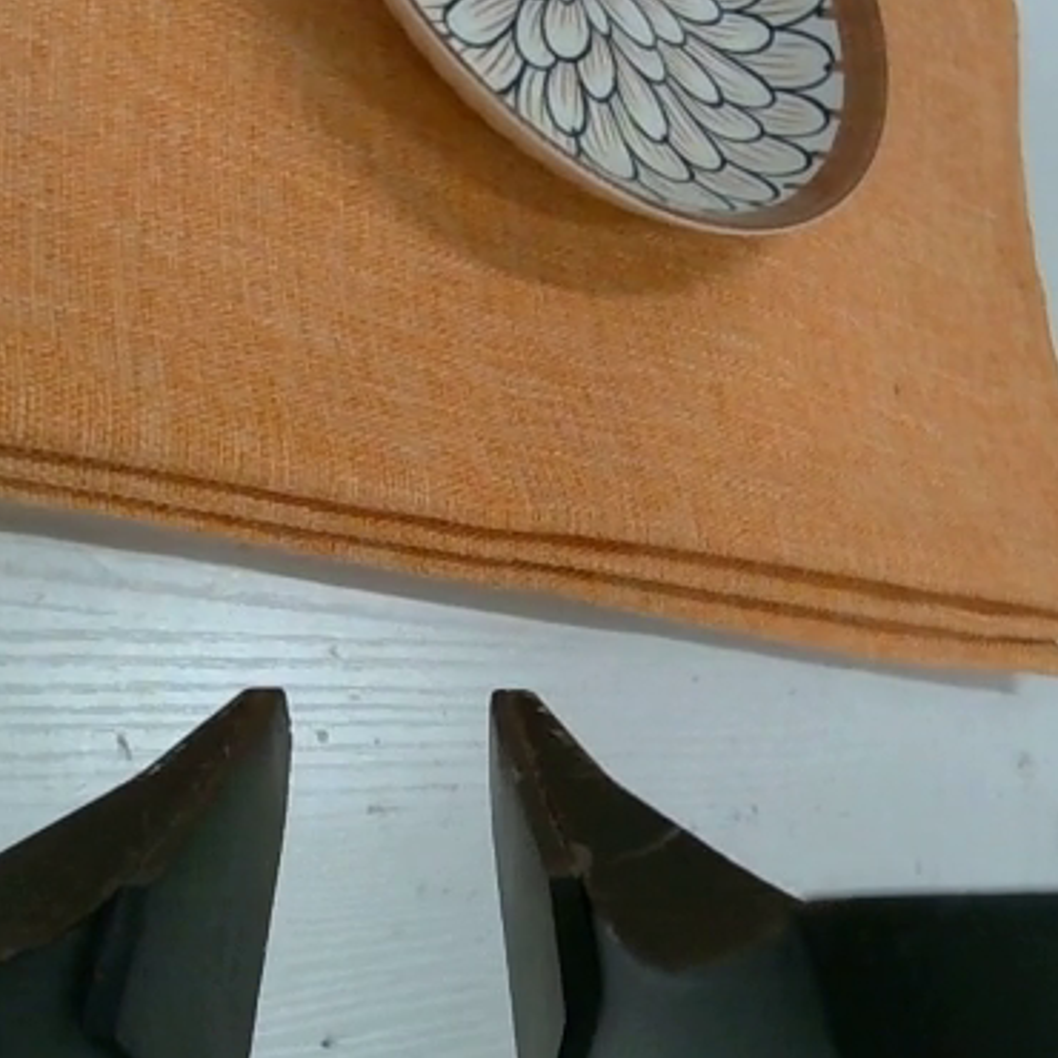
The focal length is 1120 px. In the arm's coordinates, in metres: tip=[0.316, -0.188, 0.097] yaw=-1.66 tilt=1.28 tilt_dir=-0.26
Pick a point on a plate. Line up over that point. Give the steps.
Plate: pixel (679, 47)
Spot straight below the gripper: (190, 808)
Gap right in the image ≈ 0.129 m
Gap up in the image ≈ 0.240 m
Image right, in the arm's axes = (cos(yaw), sin(yaw)) = (cos(-1.66), sin(-1.66)) = (-0.089, -0.996)
Image up, in the arm's axes = (-sin(yaw), cos(yaw)) = (0.996, -0.089)
Move = gap right × image right + gap up × image up = 0.129 × (-0.089, -0.996) + 0.240 × (0.996, -0.089) = (0.228, -0.150) m
New position = tip + move = (0.316, -0.188) + (0.228, -0.150) = (0.544, -0.338) m
Distance to move = √(0.228² + (-0.150)²) = 0.273 m
Lined up already (within 0.02 m)? 0.273 ≥ 0.02, so no
